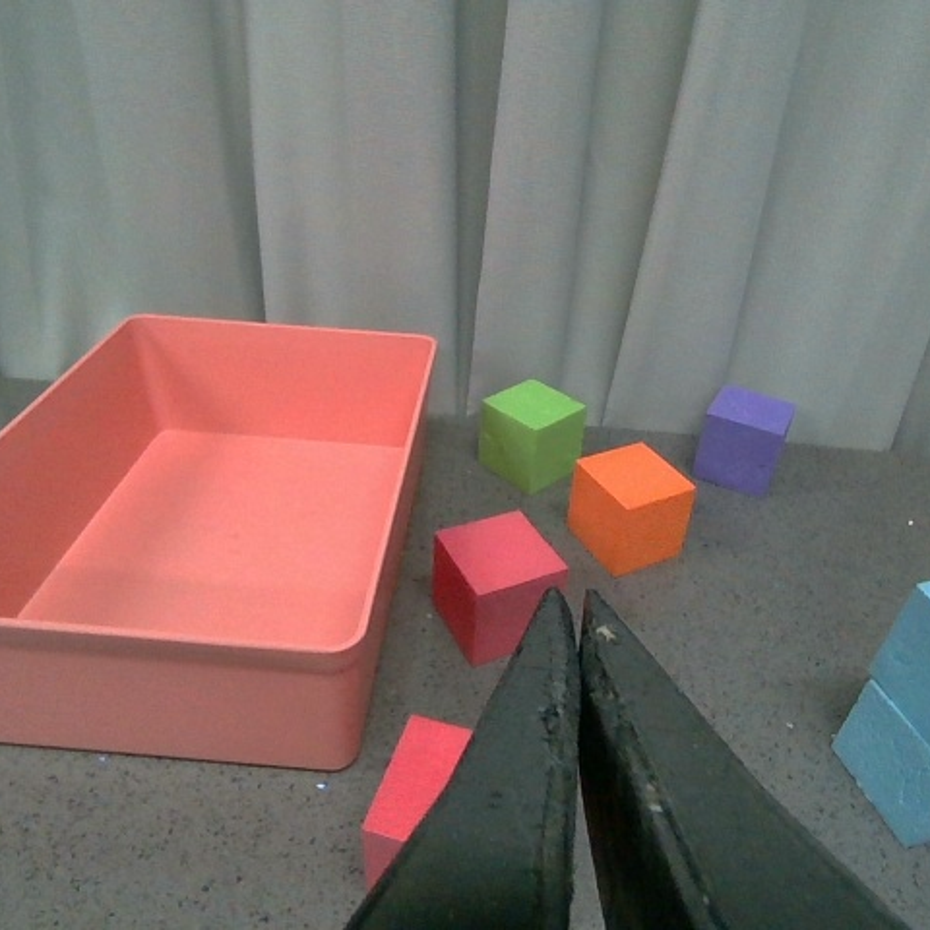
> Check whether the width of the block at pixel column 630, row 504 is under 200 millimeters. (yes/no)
Yes
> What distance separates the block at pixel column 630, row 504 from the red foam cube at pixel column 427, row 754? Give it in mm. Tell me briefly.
229 millimeters
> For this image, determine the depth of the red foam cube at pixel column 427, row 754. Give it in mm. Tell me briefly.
Approximately 336 millimeters.
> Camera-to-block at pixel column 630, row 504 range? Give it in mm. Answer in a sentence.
It's roughly 503 millimeters from the lens.
